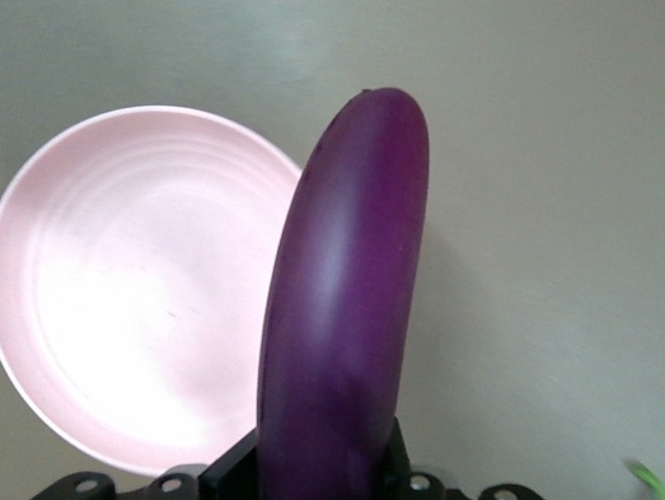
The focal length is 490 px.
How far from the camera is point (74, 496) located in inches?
4.08

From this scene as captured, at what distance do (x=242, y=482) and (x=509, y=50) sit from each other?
250 millimetres

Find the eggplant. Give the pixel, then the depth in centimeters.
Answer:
(341, 321), 11.0 centimeters

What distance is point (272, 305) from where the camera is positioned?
12.1 centimetres

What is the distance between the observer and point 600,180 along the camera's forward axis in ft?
0.867

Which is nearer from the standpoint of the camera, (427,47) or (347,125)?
(347,125)

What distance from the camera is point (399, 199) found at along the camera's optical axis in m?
0.118

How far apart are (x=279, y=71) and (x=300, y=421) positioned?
8.58 inches

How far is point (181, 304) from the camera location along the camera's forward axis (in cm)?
28.6

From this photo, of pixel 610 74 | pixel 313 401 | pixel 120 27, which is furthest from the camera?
pixel 120 27

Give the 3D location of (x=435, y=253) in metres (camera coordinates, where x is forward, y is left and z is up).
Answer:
(0.276, -0.058, -0.002)

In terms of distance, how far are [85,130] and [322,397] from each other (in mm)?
216

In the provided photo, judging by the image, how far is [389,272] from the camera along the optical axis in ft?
0.375

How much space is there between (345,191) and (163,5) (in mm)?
229

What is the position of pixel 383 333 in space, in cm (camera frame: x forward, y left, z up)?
(11.3, -1.2, -2.0)

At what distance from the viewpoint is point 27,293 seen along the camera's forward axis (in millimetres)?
283

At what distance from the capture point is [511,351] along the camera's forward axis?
275mm

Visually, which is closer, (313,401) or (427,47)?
(313,401)

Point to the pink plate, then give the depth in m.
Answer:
[112, 297], 0.288 m
